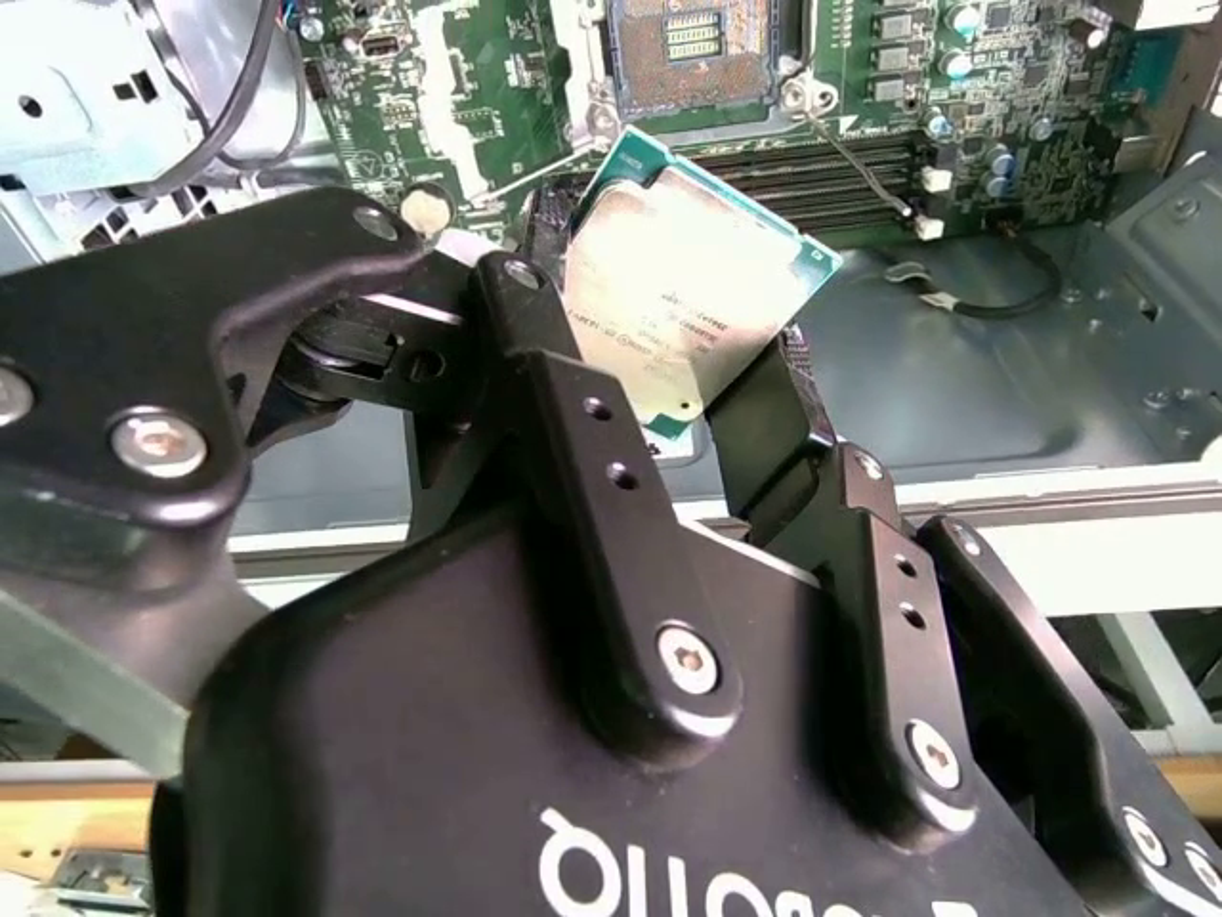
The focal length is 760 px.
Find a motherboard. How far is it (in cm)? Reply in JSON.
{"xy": [986, 109], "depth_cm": 28.1}
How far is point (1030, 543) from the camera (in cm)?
21.8
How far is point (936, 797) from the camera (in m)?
0.069
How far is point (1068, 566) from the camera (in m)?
0.217
